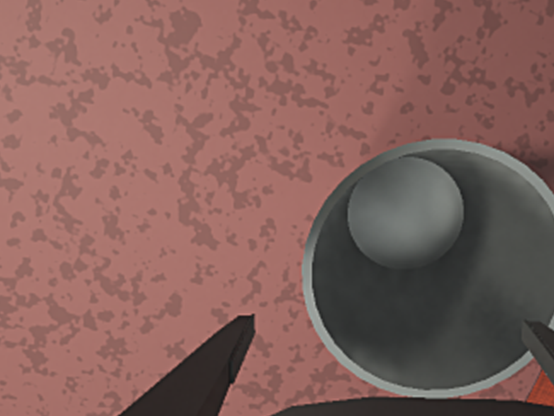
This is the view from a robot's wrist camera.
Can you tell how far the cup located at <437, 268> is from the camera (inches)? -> around 9.2 inches
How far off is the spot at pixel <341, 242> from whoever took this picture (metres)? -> around 0.218 metres
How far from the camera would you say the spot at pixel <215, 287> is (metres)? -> around 0.258 metres
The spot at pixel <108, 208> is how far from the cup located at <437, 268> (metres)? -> around 0.154 metres
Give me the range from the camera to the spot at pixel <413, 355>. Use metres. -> around 0.183 metres
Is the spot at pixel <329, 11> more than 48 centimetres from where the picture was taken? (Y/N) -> N
